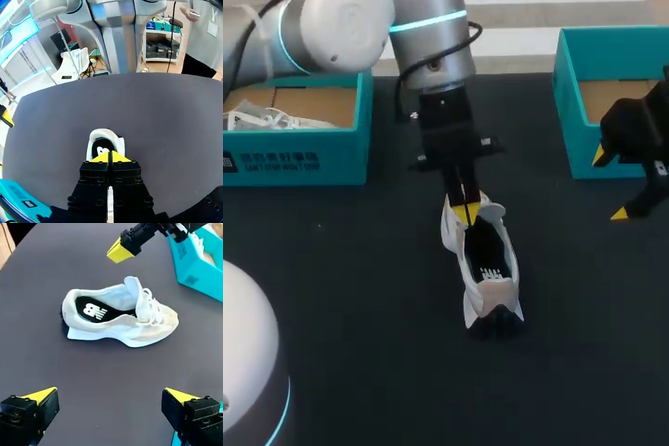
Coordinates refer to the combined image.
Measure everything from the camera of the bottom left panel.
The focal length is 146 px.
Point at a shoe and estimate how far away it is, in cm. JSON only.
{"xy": [118, 328], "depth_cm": 28.8}
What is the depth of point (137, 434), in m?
0.299
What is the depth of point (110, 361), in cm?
34.4
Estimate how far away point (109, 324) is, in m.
0.272
